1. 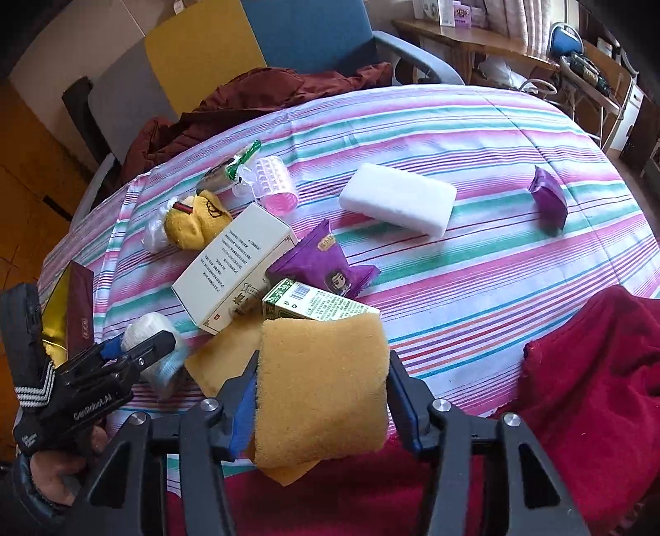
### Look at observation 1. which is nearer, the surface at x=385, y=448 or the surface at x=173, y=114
the surface at x=385, y=448

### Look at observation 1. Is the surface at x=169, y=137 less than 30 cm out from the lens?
no

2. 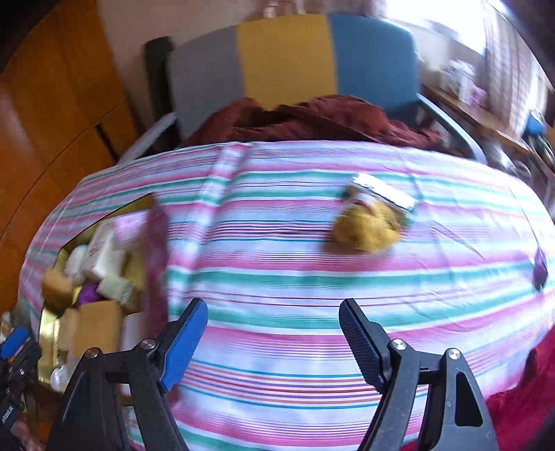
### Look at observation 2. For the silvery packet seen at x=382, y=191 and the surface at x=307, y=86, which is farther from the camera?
the surface at x=307, y=86

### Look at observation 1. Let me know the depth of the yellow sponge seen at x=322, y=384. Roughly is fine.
10 cm

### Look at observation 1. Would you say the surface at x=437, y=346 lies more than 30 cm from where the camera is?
no

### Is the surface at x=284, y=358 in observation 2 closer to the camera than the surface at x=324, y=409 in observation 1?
no

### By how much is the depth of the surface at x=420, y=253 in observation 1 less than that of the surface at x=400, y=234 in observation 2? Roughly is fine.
4 cm

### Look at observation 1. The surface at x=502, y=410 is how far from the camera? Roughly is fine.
13 cm

